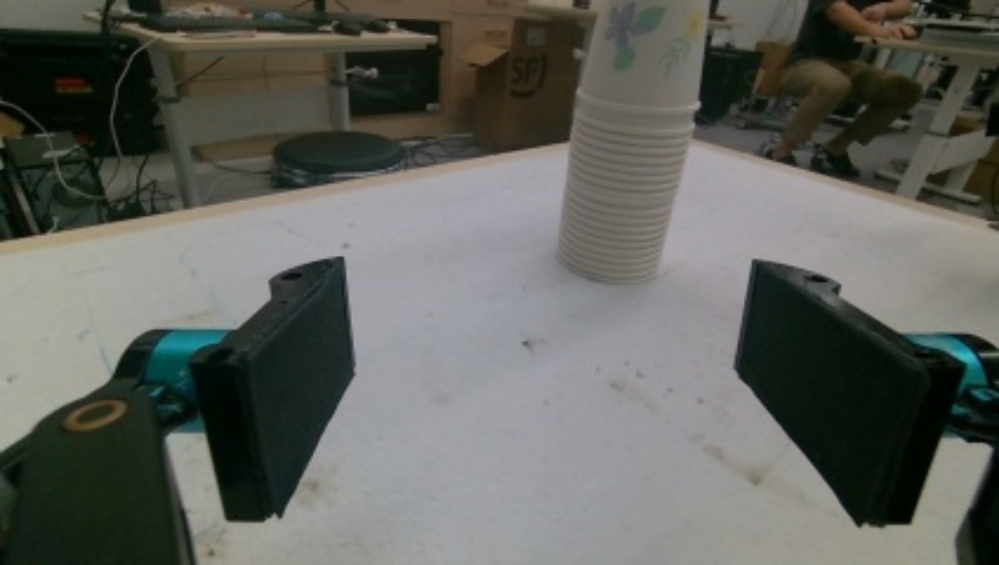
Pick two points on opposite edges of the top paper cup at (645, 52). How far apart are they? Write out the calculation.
True span ≈ 6.2 cm
Edge pixels: (587, 52), (703, 52)
Span in the image = 703 - 587 = 116 px
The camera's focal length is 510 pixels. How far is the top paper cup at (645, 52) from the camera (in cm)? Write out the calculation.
Depth = focal length * true span / span in the image = 510 * 6.2 / 116 = 27.3 cm
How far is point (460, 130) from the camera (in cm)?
282.6
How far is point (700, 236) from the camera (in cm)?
41.3
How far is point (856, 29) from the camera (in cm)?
230.1
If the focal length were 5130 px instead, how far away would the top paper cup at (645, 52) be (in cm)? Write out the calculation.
Depth = focal length * true span / span in the image = 5130 * 6.2 / 116 = 274.2 cm
